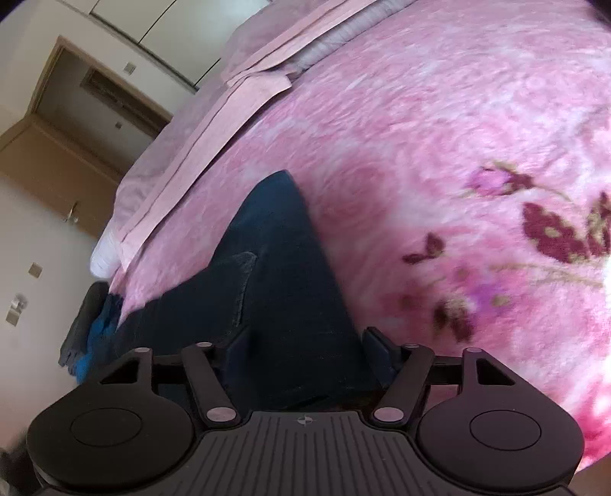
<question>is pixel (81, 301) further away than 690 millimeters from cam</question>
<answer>yes</answer>
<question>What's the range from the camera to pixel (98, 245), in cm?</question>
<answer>It's 96.0 centimeters away.</answer>
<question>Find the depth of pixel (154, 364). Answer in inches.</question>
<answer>3.1 inches.</answer>
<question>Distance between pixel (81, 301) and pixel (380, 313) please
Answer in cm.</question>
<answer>Somewhere around 204.1 centimeters.</answer>
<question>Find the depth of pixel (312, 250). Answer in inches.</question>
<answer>About 8.3 inches.</answer>
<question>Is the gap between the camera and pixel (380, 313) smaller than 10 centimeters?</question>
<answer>no</answer>
